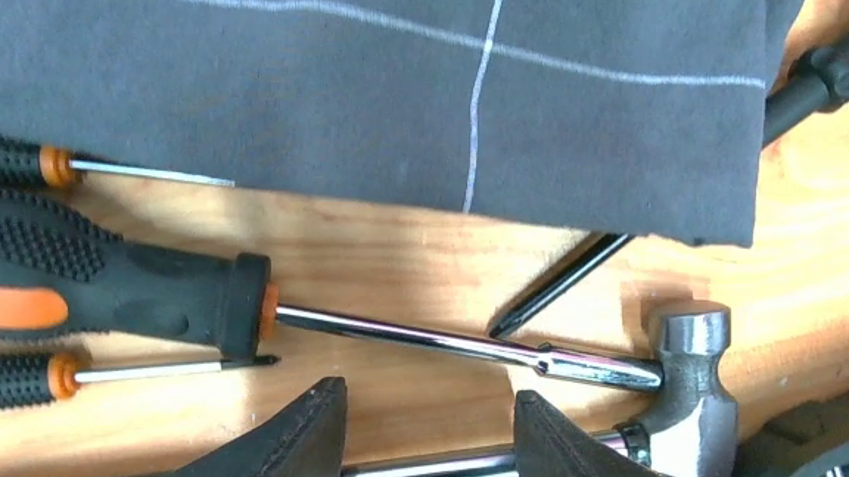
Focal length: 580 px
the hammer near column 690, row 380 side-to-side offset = right: 7 centimetres
